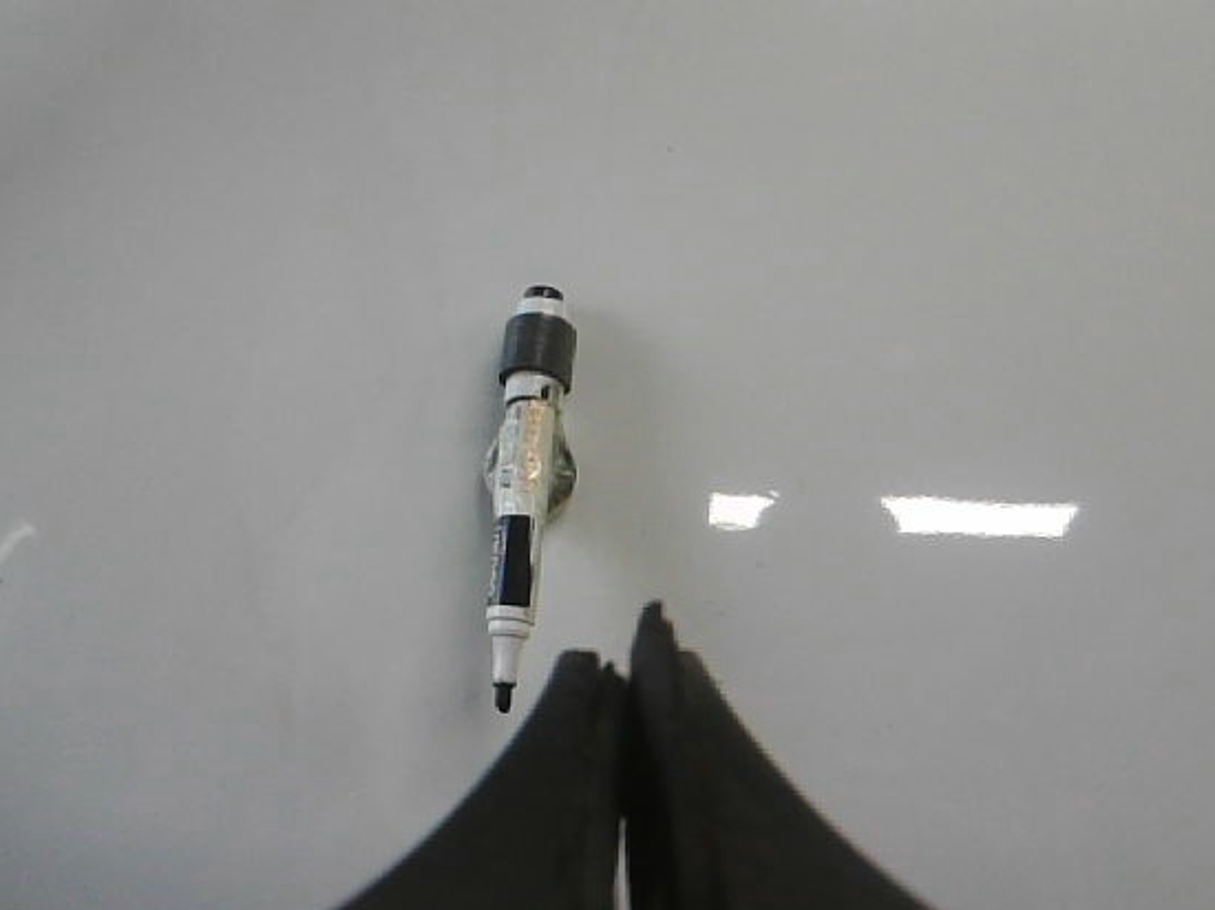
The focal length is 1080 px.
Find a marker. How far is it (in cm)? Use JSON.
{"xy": [531, 464], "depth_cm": 34.4}
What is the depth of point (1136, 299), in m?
0.370
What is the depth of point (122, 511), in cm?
36.4
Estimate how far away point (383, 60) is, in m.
0.385
